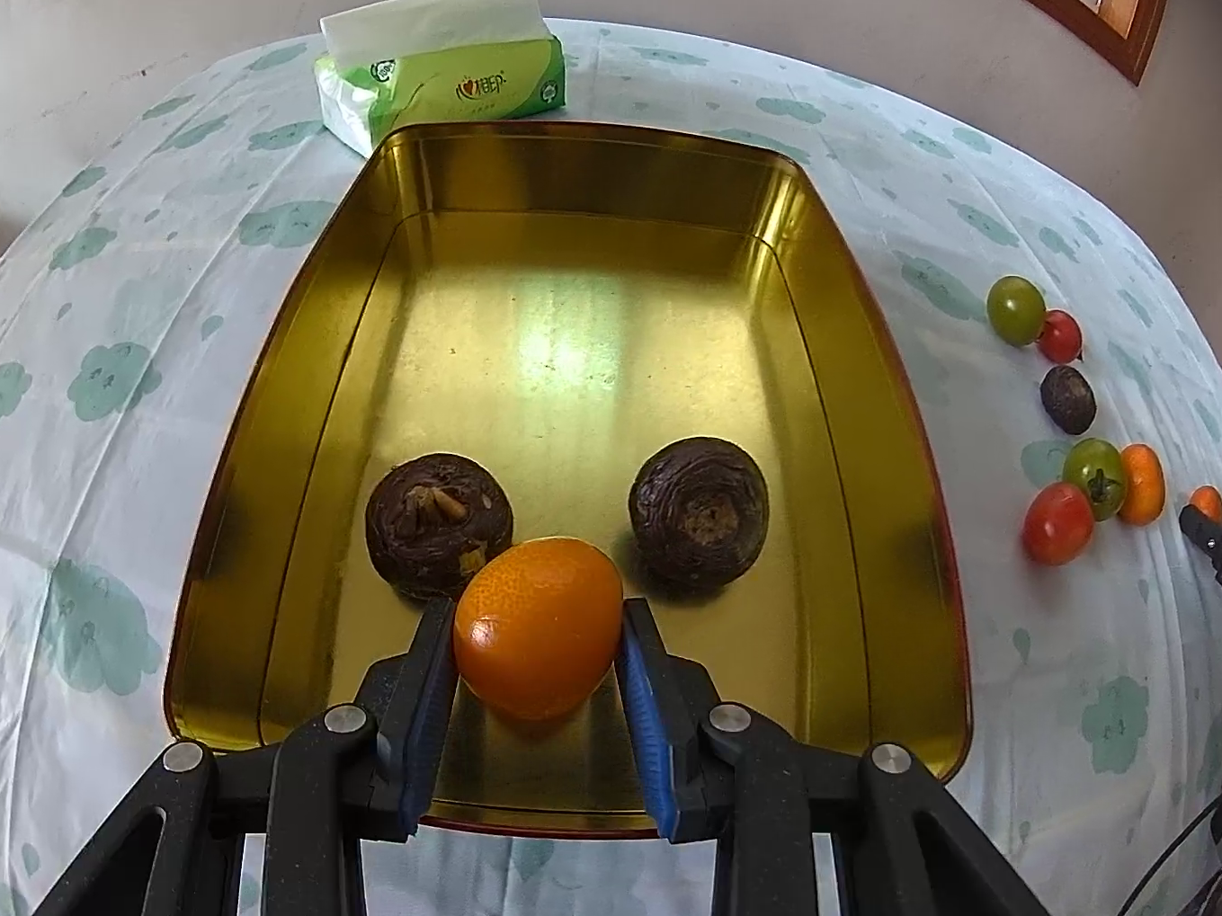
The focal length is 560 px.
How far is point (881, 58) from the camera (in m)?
0.508
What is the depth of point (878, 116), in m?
0.353
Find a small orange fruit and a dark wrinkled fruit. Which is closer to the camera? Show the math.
Small orange fruit: pixel (539, 618), depth ≈ 10.2 cm
Dark wrinkled fruit: pixel (440, 516), depth ≈ 13.7 cm
Comparison: 10.2 < 13.7
Closer to the camera: small orange fruit
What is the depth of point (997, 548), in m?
0.156
